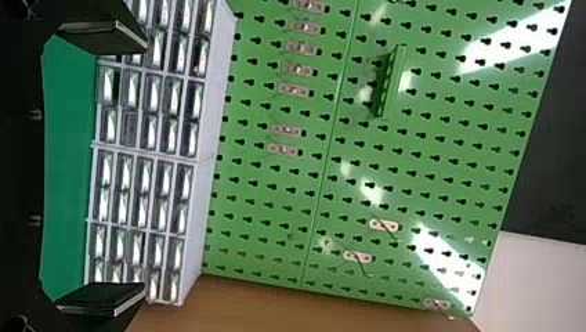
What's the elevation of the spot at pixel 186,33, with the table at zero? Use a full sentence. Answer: Measured up from the table, the spot at pixel 186,33 is at 0.0 in.
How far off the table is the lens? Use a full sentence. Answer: The camera is 24.9 in above the table.
